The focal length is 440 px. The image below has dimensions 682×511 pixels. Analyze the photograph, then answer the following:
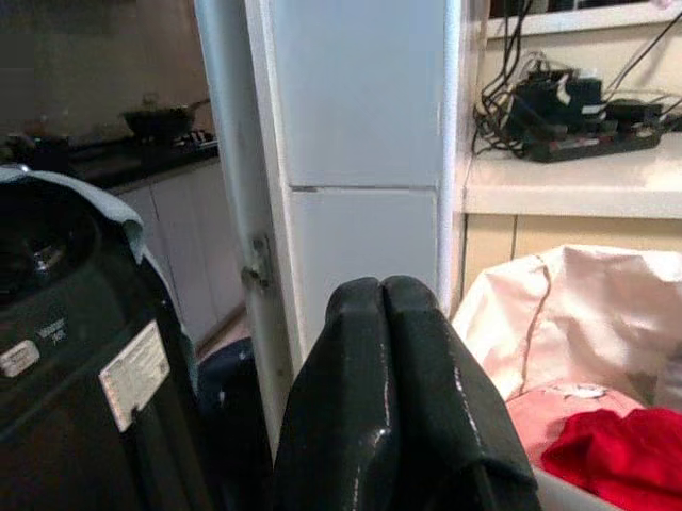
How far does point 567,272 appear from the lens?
46.7 cm

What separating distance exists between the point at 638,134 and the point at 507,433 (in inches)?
32.79

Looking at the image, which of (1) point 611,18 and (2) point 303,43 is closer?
(2) point 303,43

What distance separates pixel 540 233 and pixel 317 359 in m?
0.542

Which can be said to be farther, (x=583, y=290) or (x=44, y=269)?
(x=583, y=290)

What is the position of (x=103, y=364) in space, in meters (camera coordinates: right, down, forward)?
(-0.164, 0.073, 0.294)

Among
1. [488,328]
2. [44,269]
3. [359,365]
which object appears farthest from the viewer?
[488,328]

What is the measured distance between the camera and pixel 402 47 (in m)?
0.297

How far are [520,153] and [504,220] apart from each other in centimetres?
20.0

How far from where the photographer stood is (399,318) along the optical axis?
75mm

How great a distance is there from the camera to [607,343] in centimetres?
49.3

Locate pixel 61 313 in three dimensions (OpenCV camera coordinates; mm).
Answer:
(-183, 36, 278)

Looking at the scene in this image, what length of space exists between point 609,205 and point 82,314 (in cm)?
54.1

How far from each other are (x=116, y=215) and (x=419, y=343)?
31.5 cm

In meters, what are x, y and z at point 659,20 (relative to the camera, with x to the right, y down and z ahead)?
(0.614, -0.461, 0.826)

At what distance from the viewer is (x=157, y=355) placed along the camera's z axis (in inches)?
13.24

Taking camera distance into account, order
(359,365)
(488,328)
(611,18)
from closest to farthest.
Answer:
(359,365) < (488,328) < (611,18)

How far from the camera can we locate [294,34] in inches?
12.22

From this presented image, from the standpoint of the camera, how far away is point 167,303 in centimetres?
34.7

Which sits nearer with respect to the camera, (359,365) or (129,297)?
(359,365)

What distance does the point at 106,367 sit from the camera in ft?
0.968

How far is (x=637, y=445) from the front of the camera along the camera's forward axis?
0.319 metres

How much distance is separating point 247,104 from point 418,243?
0.173 meters
